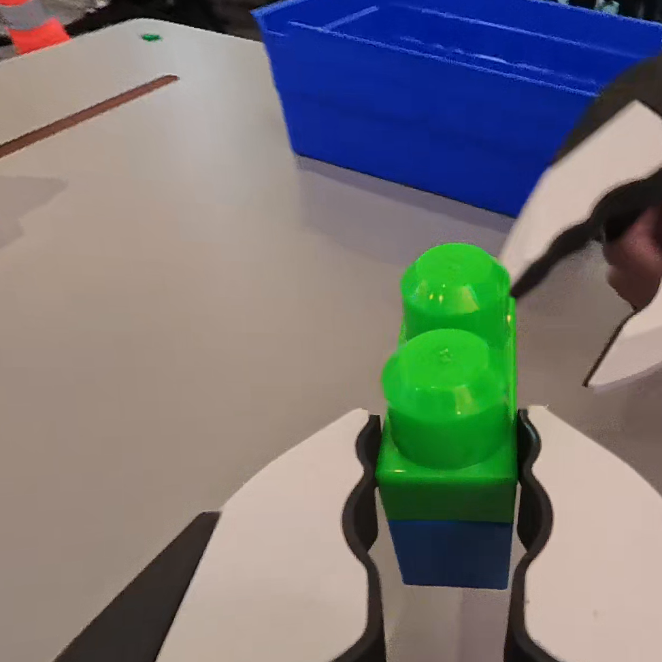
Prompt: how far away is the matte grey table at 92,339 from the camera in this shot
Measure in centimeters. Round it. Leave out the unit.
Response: 37

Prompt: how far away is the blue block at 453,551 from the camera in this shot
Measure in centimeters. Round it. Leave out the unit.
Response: 13

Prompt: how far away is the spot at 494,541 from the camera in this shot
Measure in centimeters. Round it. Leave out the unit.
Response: 12

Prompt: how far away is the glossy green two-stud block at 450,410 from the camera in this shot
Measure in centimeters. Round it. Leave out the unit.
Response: 10

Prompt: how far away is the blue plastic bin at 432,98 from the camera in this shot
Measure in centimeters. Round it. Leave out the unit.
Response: 45

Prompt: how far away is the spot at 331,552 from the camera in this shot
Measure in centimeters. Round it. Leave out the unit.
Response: 8

